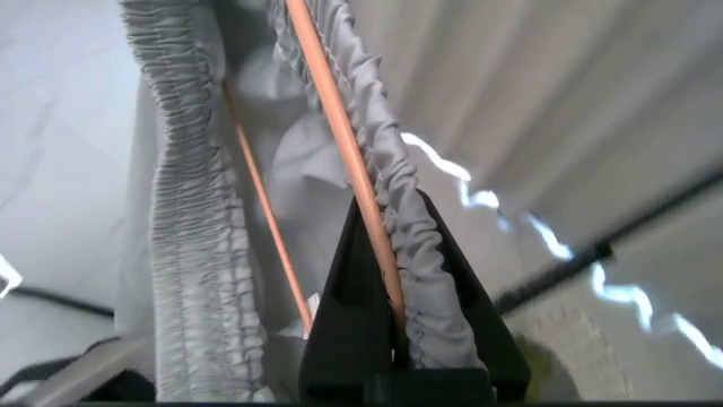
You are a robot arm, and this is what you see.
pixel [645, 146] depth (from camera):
995 millimetres
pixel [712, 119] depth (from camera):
873 millimetres
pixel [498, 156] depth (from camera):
1258 millimetres
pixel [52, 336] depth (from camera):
934 millimetres
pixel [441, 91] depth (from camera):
1303 millimetres
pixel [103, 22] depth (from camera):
1556 millimetres
